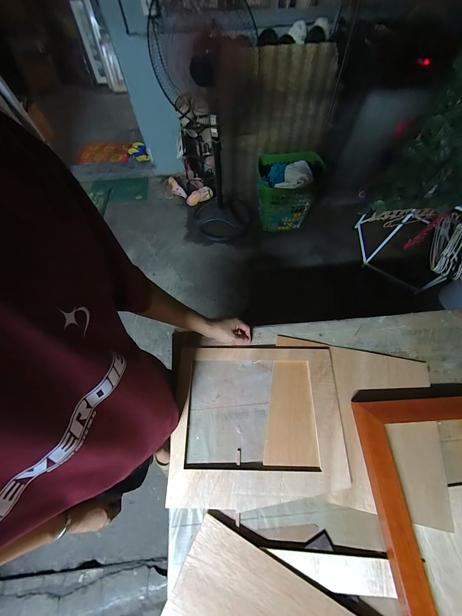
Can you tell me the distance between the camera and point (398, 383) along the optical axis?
0.578 metres

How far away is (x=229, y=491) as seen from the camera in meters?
0.482

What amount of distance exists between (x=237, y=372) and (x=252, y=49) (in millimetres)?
1570

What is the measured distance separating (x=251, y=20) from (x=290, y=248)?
1138mm

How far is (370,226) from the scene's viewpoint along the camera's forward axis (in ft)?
5.319

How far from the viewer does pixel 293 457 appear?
51.4 centimetres

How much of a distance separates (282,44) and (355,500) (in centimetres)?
200.6

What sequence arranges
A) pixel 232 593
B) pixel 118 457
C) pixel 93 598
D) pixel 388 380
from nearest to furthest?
pixel 118 457 < pixel 232 593 < pixel 388 380 < pixel 93 598

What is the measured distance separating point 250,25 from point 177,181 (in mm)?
1021

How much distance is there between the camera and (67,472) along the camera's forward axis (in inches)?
11.18

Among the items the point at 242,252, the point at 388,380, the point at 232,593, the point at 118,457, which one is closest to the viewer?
the point at 118,457

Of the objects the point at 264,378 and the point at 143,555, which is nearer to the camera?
the point at 264,378

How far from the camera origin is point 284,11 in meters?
1.230

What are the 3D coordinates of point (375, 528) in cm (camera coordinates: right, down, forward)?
(30.3, 46.0, 46.0)

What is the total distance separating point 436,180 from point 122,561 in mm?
1998

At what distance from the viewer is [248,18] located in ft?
3.367

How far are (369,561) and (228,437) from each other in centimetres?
35.7

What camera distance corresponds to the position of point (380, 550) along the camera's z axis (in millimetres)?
447

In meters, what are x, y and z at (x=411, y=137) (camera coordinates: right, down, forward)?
(0.527, -0.496, 0.642)

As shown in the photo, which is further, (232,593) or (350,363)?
(350,363)

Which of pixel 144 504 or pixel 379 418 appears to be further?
pixel 144 504

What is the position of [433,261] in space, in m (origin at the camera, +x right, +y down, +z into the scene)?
(1.013, -0.234, 1.102)

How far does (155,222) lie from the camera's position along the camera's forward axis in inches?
72.02
